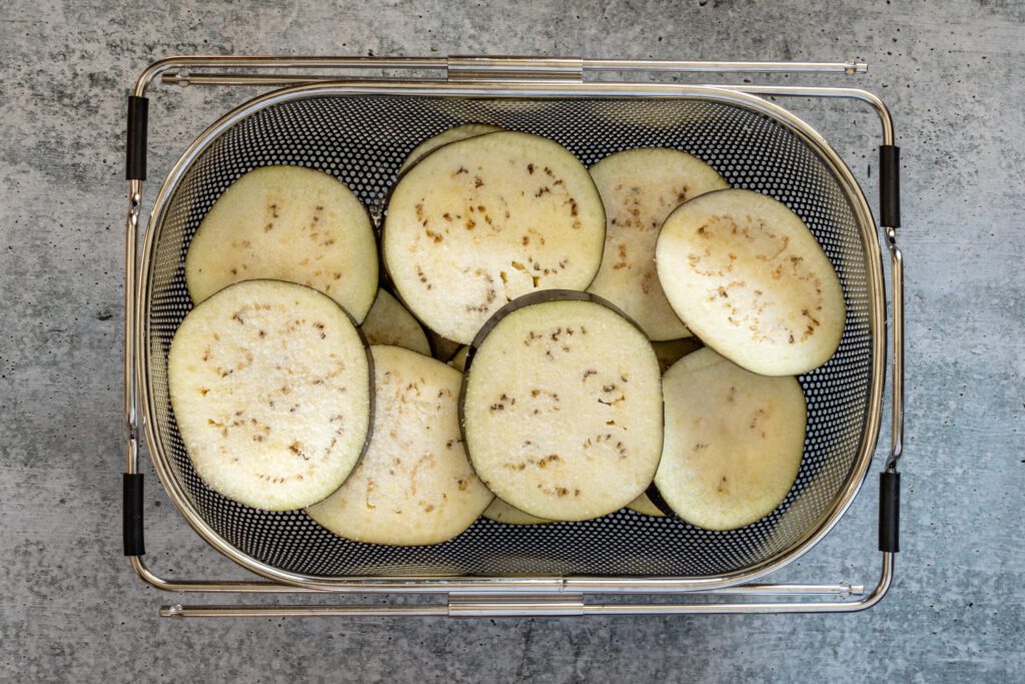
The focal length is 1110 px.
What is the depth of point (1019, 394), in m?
0.618
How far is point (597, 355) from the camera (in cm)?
47.7
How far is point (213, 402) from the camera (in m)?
0.484
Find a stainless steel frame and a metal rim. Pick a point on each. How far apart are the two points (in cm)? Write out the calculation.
Stainless steel frame: at (511, 591), depth ≈ 51.3 cm
Metal rim: at (529, 584), depth ≈ 50.7 cm
Offset across the image ≈ 0.9 cm
Depth offset = 51.3 - 50.7 = 0.6 cm
Total distance = √(offset across the image² + depth offset²) = √(0.9² + 0.6²) = 1.1 cm
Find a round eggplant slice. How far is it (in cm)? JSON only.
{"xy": [564, 408], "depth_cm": 48.2}
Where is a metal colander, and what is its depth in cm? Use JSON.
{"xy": [594, 137], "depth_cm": 50.9}
